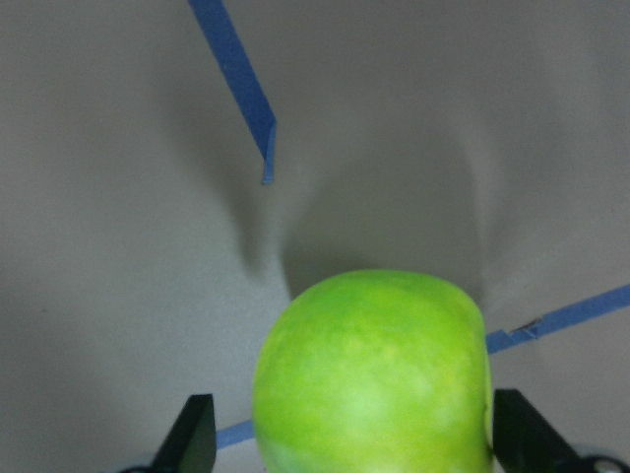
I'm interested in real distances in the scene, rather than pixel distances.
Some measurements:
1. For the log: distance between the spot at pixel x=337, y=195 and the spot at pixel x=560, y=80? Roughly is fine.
3 inches
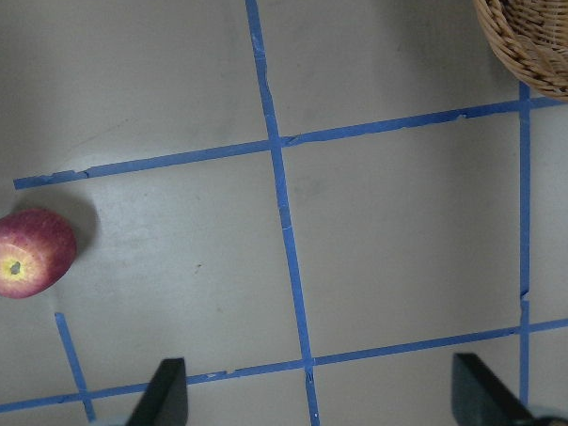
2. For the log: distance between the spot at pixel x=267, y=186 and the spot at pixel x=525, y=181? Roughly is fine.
10 inches
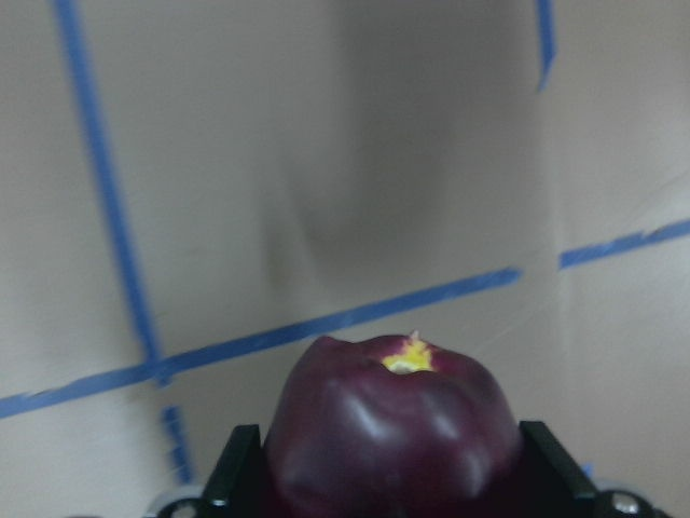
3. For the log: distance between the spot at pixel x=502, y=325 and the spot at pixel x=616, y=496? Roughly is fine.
8 inches
